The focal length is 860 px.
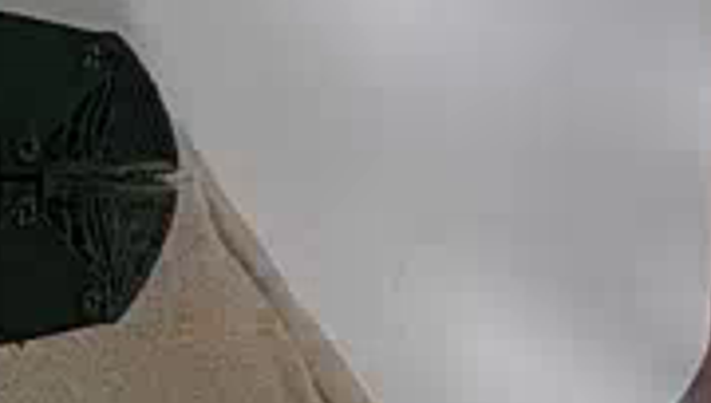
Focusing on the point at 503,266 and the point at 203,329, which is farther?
the point at 503,266

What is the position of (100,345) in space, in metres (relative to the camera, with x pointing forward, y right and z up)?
(0.265, -0.074, -0.042)

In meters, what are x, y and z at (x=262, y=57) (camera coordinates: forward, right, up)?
(0.269, -0.028, 0.045)

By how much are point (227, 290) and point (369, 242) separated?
79 millimetres

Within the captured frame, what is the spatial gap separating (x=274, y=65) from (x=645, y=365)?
514 millimetres

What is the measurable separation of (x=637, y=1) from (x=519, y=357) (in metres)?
0.212

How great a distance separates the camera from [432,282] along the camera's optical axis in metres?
0.392

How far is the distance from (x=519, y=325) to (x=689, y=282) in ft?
0.900

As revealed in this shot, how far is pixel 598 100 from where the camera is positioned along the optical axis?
0.438 metres

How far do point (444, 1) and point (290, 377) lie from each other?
0.151 meters

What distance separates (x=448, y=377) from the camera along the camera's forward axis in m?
0.443

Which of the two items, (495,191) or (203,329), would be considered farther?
(495,191)

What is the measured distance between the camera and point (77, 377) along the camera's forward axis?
265 mm

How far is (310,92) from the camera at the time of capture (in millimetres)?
290

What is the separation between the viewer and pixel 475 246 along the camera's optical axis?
1.341ft

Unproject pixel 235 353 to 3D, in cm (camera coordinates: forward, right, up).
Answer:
(29.9, -4.0, -5.2)

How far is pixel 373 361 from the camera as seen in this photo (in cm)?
38.4

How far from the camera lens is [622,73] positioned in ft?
1.462

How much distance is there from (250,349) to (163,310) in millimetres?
42

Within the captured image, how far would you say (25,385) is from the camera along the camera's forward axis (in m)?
0.253
